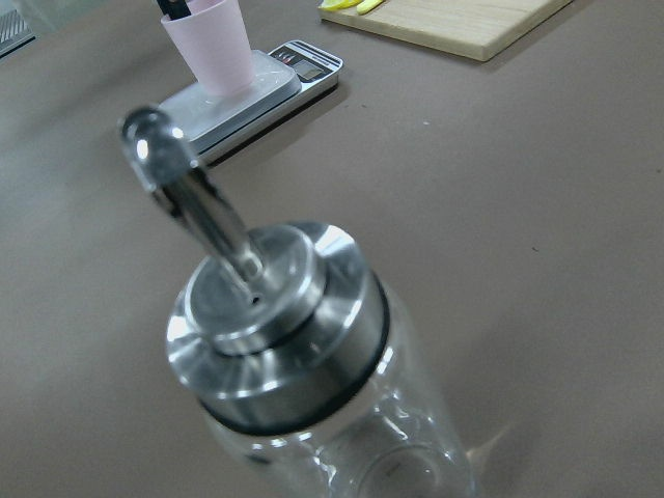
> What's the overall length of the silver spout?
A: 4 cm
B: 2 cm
A: 4 cm
